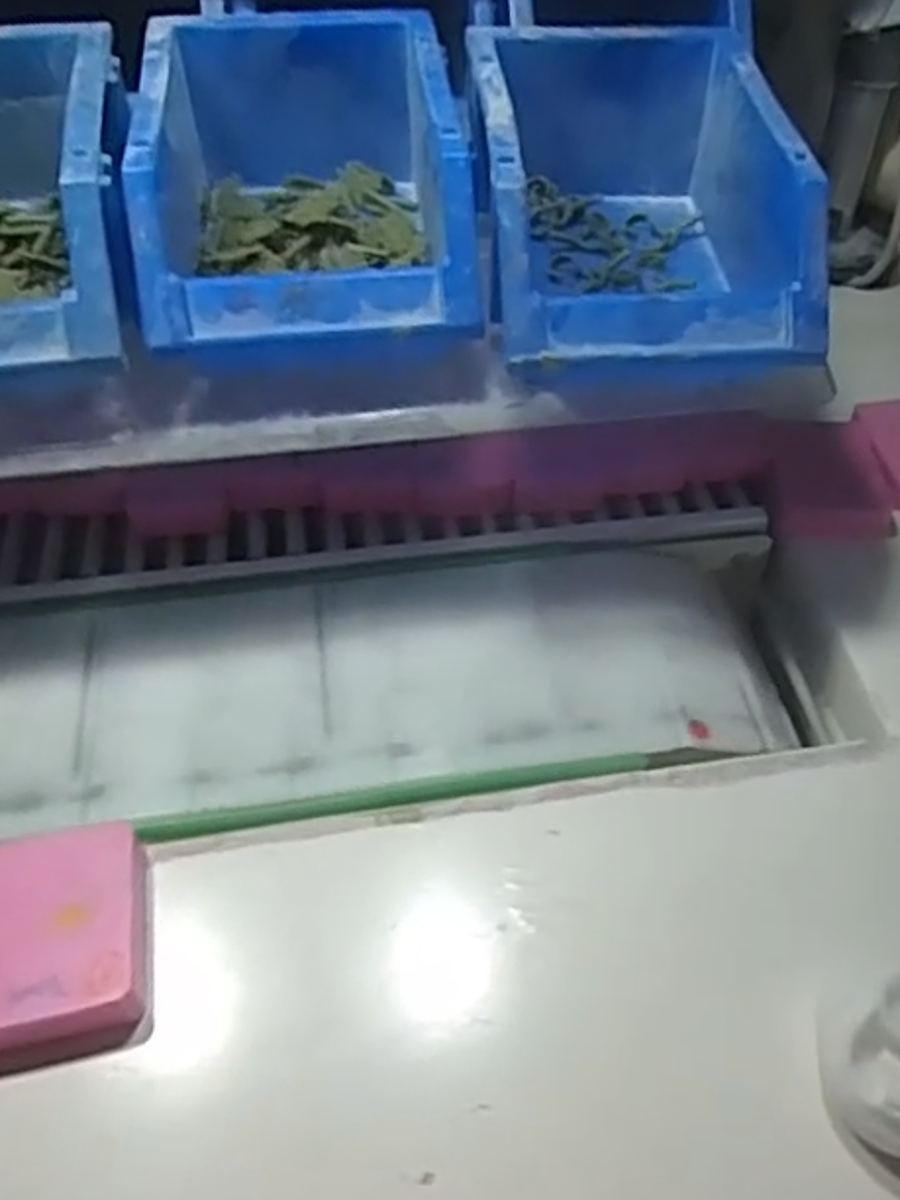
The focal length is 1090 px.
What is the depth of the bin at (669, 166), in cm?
45.5
